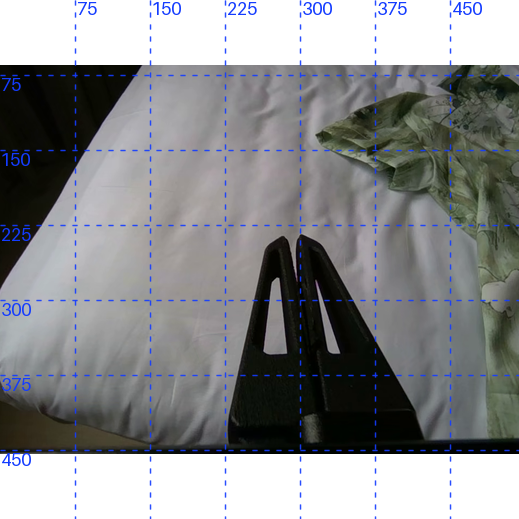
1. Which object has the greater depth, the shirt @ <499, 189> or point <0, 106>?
Point <0, 106>
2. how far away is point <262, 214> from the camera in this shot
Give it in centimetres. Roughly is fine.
~39 cm
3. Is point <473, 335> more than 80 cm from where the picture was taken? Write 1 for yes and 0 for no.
0
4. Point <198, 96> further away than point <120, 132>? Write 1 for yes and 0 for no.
1
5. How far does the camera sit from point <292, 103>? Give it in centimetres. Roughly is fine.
~55 cm
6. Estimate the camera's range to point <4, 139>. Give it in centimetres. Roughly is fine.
~116 cm
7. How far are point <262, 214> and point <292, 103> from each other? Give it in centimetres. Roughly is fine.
~25 cm
